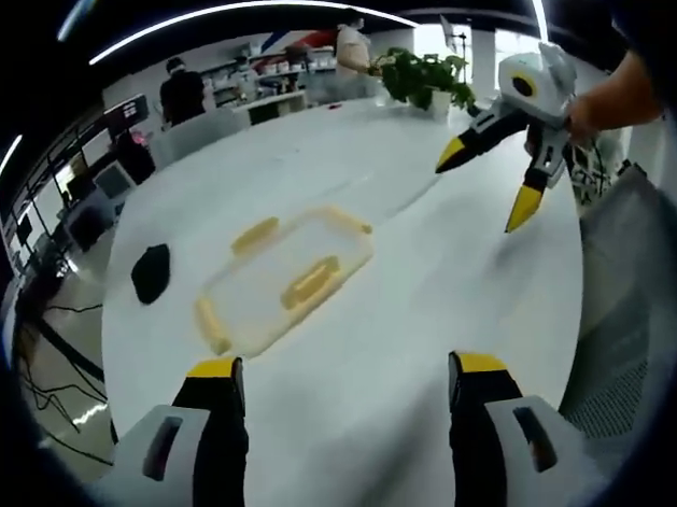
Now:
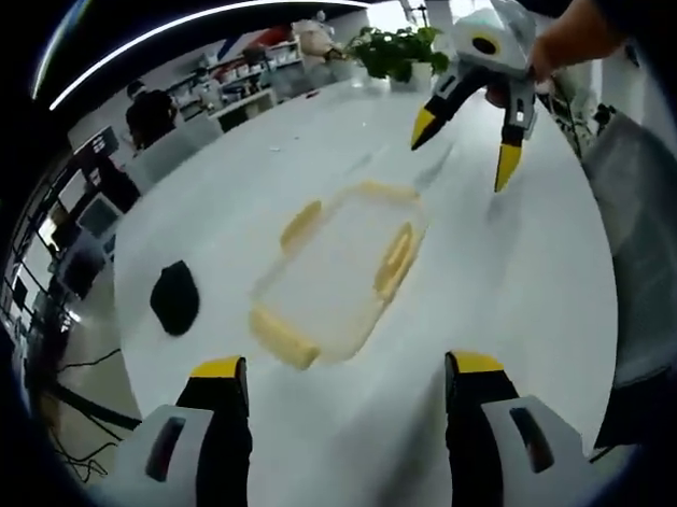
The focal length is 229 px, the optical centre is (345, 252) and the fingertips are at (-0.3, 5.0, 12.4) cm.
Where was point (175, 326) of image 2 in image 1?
[146, 297]
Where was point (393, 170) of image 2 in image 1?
[364, 199]
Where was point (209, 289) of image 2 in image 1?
[179, 272]
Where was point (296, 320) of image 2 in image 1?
[227, 316]
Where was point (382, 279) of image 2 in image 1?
[290, 300]
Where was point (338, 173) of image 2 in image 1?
[315, 193]
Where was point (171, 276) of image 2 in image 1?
[153, 255]
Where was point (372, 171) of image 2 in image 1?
[345, 197]
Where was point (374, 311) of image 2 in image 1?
[282, 325]
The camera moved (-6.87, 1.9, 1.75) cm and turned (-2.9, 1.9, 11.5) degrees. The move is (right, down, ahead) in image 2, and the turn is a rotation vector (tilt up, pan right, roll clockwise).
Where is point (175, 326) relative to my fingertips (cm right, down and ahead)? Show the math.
Same point in image 1: (146, 297)
Lens distortion: too large to triangulate
Depth ≈ 18.7 cm
Right of the camera ≈ -18.3 cm
Down from the camera ≈ 8.0 cm
From the fingertips = (right, down, depth) − fingertips = (-18.3, 8.0, 18.7) − (-0.3, 5.0, 12.4) = (-18.0, 3.0, 6.3) cm
Would closing now pinch that exact spot? no
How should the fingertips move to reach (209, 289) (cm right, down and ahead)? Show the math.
Same point in image 1: (179, 272)
Lens distortion: too large to triangulate
Depth ≈ 22.6 cm
Right of the camera ≈ -15.6 cm
Down from the camera ≈ 4.1 cm
From the fingertips = (right, down, depth) − fingertips = (-15.6, 4.1, 22.6) − (-0.3, 5.0, 12.4) = (-15.3, -0.9, 10.2) cm
Would closing now pinch that exact spot? no
